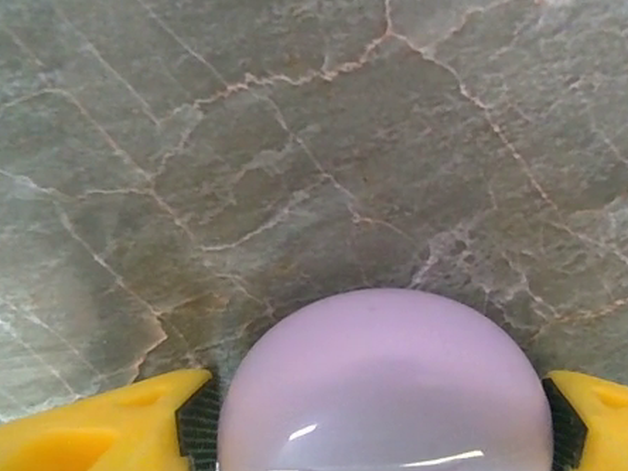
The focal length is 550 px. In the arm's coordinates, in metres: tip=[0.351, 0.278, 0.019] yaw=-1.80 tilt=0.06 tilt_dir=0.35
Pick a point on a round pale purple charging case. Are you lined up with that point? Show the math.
Round pale purple charging case: at (386, 412)
Where the gripper would land: (379, 395)
Error right in the image ~ 0.001 m
Error up in the image ~ 0.009 m, after correcting for the viewing angle (in raw pixels, the point is below the landing spot)
Image right, in the arm's axes = (cos(yaw), sin(yaw)) = (cos(-1.80), sin(-1.80)) = (-0.227, -0.974)
Image up, in the arm's axes = (-sin(yaw), cos(yaw)) = (0.974, -0.227)
Move = error right * image right + error up * image up = 0.001 * (-0.227, -0.974) + 0.009 * (0.974, -0.227) = (0.009, -0.003) m
Target = tip + move = (0.351, 0.278) + (0.009, -0.003) = (0.360, 0.275) m
Length of the move = sqrt(0.009**2 + (-0.003)**2) = 0.009 m
Lined up (within 0.02 m)? 0.009 < 0.02, so yes
